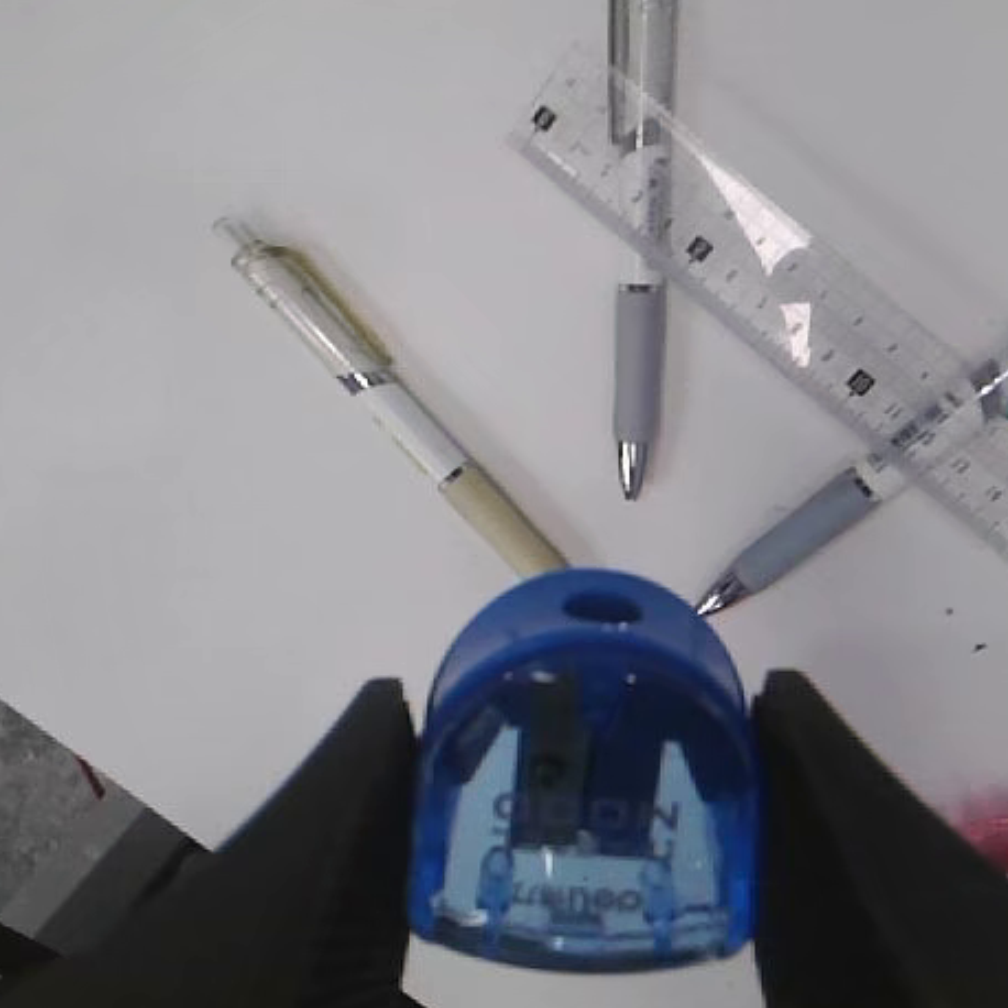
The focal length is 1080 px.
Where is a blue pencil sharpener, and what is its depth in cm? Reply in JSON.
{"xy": [586, 828], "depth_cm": 10.7}
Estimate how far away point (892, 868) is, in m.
0.08
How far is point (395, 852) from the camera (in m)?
0.10
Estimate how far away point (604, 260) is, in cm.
28.0
